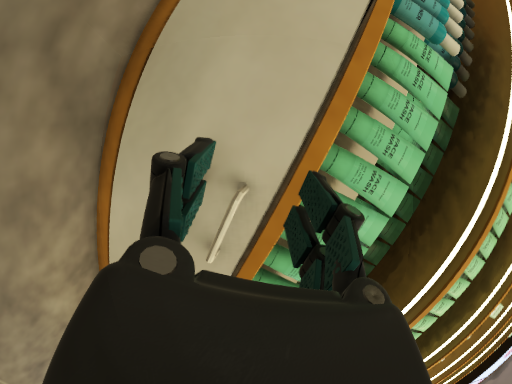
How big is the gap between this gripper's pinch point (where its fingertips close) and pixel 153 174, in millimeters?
68

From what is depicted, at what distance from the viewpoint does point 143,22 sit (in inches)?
8.78

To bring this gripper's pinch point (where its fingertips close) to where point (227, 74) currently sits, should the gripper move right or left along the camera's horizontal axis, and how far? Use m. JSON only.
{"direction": "left", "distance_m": 0.035}

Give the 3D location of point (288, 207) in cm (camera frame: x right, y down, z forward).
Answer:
(4.1, 2.0, 24.9)

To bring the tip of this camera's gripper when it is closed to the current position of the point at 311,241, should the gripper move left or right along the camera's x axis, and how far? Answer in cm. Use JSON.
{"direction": "right", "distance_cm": 3.6}

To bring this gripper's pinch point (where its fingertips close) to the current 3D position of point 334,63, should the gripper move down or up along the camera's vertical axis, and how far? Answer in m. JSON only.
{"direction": "up", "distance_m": 0.160}

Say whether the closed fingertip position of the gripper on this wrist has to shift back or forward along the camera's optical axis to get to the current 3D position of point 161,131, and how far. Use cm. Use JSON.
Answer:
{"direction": "forward", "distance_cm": 13.5}

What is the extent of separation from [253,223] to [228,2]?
0.327 meters

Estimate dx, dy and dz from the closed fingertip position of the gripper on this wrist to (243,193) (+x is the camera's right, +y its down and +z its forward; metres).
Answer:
(-0.012, -0.002, 0.102)

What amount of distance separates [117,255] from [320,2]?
599 mm

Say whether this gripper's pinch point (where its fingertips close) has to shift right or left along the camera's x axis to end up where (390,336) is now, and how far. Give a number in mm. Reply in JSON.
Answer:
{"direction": "right", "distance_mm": 33}

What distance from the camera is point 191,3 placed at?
20.1 cm

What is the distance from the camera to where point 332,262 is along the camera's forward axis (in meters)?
0.074

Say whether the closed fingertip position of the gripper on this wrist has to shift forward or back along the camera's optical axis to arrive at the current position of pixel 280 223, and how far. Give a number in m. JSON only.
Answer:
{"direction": "forward", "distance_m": 0.128}

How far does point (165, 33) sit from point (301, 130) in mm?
264

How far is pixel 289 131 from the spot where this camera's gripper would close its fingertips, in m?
0.133

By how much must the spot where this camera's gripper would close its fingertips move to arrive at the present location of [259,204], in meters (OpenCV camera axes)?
(0.007, 0.013, 0.132)

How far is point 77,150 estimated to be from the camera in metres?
0.250

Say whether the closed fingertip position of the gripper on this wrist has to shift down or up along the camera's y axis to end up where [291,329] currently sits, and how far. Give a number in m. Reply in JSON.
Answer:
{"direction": "down", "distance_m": 0.021}

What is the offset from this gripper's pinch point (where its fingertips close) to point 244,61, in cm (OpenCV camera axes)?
(-1.3, -17.0, 8.8)
